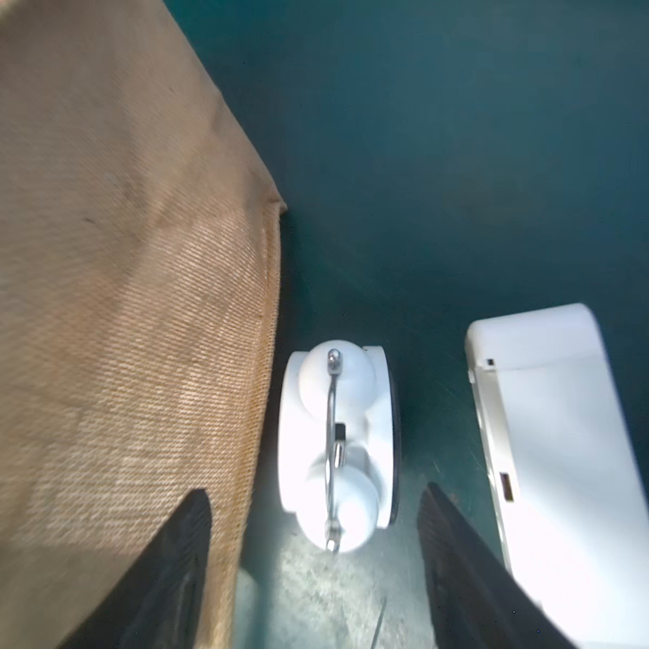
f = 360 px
Image question: is the clock near (337, 444) up or down from the bag near (9, 280)?
Down.
Horizontally speaking, does the bag near (9, 280) need to move left or right to be in the middle of the image?
Right.
Hey, the gripper's getting a bit close to the clock near (337, 444) — which way should it scoot sideways to line up?
Right.
